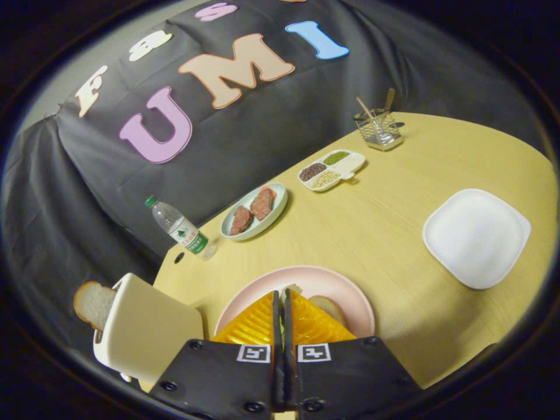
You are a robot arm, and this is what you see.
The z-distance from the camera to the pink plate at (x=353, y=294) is 16.8 cm.
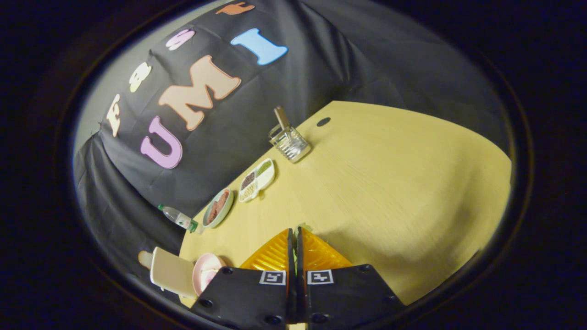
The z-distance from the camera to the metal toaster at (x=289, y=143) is 40.8 cm.
